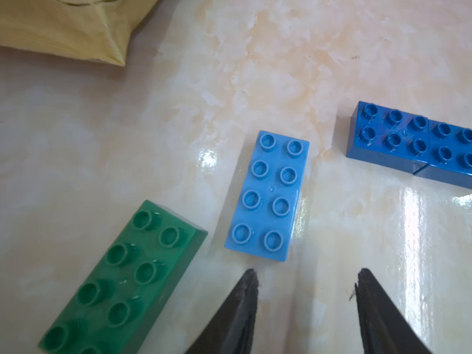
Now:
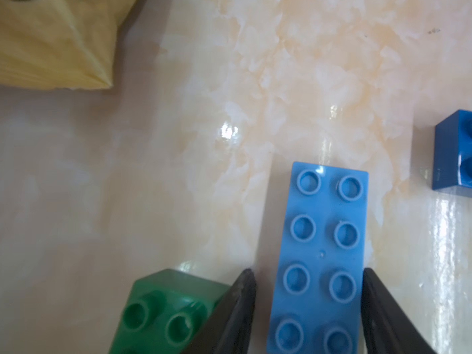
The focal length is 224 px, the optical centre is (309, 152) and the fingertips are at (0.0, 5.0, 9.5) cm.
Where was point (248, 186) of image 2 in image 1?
[214, 148]
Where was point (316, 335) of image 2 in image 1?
[260, 235]
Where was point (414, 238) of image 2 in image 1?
[331, 187]
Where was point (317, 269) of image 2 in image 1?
[266, 198]
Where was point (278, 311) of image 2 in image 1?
[236, 219]
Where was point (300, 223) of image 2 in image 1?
[259, 167]
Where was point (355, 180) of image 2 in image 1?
[298, 143]
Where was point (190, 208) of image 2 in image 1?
[169, 161]
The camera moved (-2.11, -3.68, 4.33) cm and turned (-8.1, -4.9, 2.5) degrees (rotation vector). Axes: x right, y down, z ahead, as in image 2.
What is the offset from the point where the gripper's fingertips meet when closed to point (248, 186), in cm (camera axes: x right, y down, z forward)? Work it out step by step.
Match in image 1: (214, 148)
Lens distortion: small
With the camera's turn undone = (214, 148) rotated by (8.1, 4.9, -2.5) degrees = (234, 120)
Disparity in y = 120 - 186 = -66 px
Pixels from centre = 120 - 152 = -32 px
Depth = (focal length * move down - pixels from centre * move ahead) / disparity = (224 * (-3.68) - (-32) * 4.33) / (-66) = (-824.32 - (-138.56)) / (-66) = -685.76 / (-66) = 10.4 cm
Right of the camera = (x - centre x) * depth / focal length = (248 - 309) * 10.4 / 224 = -2.8 cm
Down from the camera = (y - centre y) * depth / focal length = (186 - 152) * 10.4 / 224 = 1.6 cm
From the fingertips = (right, down, depth) - fingertips = (-2.8, 1.6, 10.4) - (0.0, 5.0, 9.5) = (-2.8, -3.4, 0.9) cm
Between the fingers? no
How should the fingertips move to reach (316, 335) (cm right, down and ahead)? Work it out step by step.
Match in image 1: (260, 235)
Lens distortion: small
With the camera's turn undone = (260, 235) rotated by (8.1, 4.9, -2.5) degrees = (284, 201)
Disparity in y = 201 - 335 = -134 px
Pixels from centre = 201 - 152 = 49 px
Depth = (focal length * move down - pixels from centre * move ahead) / disparity = (224 * (-3.68) - 49 * 4.33) / (-134) = (-824.32 - 212.17) / (-134) = -1036.49 / (-134) = 7.7 cm
Right of the camera: about 0.2 cm
Down from the camera: about 6.0 cm
From the fingertips = (right, down, depth) - fingertips = (0.2, 6.0, 7.7) - (0.0, 5.0, 9.5) = (0.2, 1.0, -1.8) cm
Between the fingers? yes
